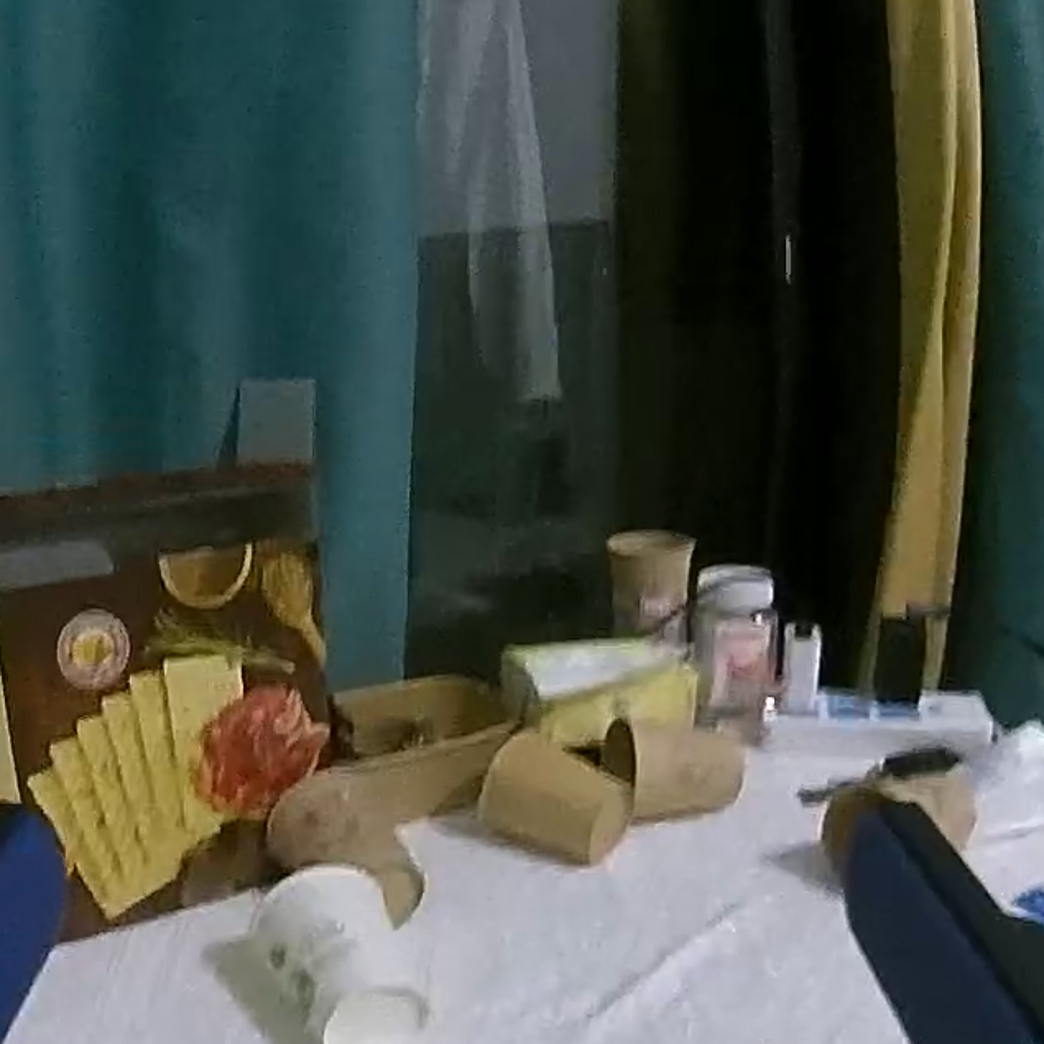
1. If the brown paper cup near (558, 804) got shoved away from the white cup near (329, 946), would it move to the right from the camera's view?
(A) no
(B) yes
B
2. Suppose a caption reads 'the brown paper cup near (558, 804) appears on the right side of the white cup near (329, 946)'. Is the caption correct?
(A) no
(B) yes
B
